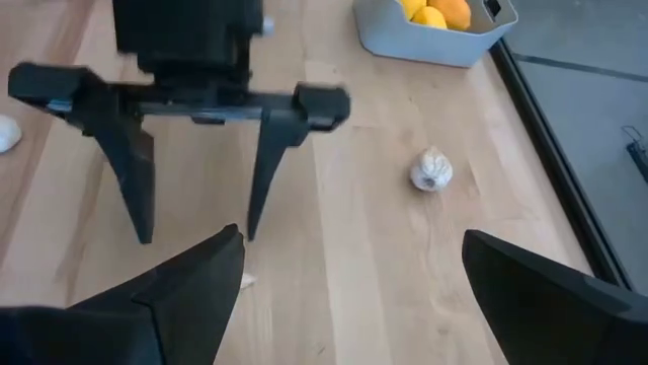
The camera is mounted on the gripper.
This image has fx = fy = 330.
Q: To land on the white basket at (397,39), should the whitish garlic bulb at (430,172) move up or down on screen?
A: up
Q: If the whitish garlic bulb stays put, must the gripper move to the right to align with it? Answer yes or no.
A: yes
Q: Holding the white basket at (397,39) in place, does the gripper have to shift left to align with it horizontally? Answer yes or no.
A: no
